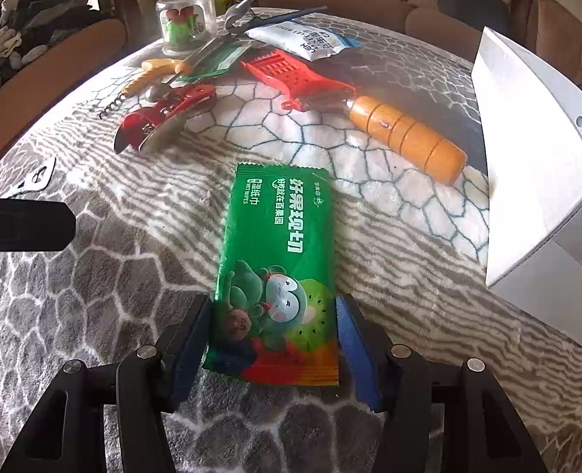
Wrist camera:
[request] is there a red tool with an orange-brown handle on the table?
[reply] Yes, there's one near the back of the table.
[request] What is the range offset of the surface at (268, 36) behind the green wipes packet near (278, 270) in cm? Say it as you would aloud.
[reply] Sixteen centimetres
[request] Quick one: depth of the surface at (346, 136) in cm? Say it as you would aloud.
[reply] Nineteen centimetres
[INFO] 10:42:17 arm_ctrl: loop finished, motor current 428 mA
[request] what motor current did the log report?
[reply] 428 mA
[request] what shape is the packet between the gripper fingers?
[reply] Rectangular
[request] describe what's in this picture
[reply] A black two-finger gripper is over a green packet with Chinese text on a grey stone-patterned table, with a red tool, other utensils, a small jar and a white box around it.
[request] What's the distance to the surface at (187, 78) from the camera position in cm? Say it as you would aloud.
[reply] Twenty-three centimetres
